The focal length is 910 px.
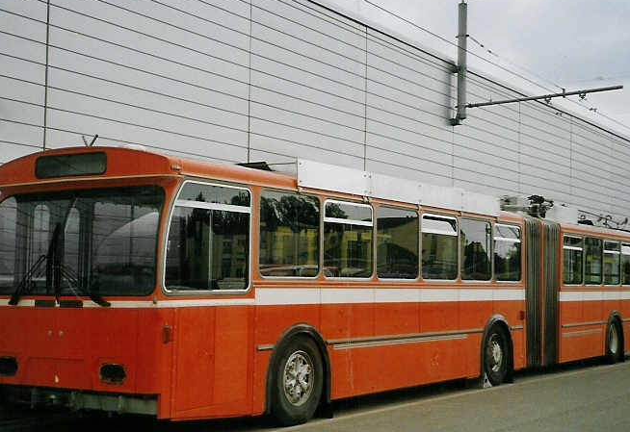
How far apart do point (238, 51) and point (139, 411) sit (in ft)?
25.6

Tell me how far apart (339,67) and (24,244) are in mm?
9465

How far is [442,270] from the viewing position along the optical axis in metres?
13.3

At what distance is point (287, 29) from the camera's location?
1602cm

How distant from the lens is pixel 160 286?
8441 mm

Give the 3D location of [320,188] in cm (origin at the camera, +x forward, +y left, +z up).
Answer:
(1068, -6, 33)

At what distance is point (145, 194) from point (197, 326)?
4.46ft

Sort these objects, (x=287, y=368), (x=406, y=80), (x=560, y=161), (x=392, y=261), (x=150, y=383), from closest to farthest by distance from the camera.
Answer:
(x=150, y=383)
(x=287, y=368)
(x=392, y=261)
(x=406, y=80)
(x=560, y=161)

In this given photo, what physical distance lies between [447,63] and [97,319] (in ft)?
47.7

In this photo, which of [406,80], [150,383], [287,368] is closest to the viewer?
[150,383]

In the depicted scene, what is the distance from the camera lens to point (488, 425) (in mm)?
10104

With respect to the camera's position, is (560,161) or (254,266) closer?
(254,266)

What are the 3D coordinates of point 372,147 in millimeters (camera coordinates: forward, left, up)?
(18421, -1161, 1386)

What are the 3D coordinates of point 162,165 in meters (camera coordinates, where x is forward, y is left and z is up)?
(8.58, 1.44, 0.48)

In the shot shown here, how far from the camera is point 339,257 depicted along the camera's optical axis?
1102cm

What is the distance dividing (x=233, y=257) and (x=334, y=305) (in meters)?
2.02

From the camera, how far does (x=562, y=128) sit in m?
27.6

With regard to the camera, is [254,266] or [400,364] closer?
[254,266]

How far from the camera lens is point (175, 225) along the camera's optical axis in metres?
8.61

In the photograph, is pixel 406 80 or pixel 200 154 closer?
pixel 200 154

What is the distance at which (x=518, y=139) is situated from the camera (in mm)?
24869

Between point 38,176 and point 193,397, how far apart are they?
274 centimetres

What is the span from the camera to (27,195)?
369 inches
